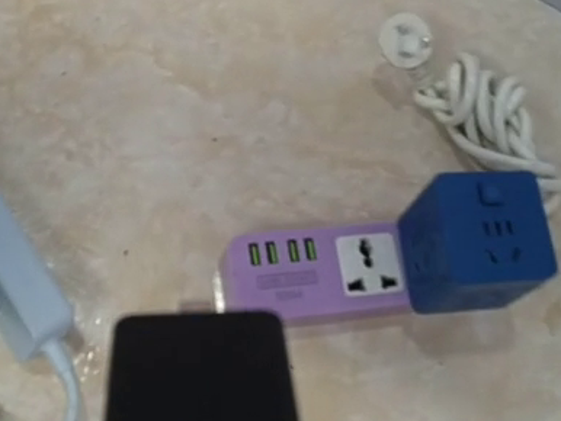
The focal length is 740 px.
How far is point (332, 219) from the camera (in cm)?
44.2
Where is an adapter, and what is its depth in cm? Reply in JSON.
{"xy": [321, 272], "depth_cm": 39.6}
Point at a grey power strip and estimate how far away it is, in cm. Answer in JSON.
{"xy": [31, 311], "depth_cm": 35.7}
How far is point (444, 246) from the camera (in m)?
0.347
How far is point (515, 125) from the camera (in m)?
0.443
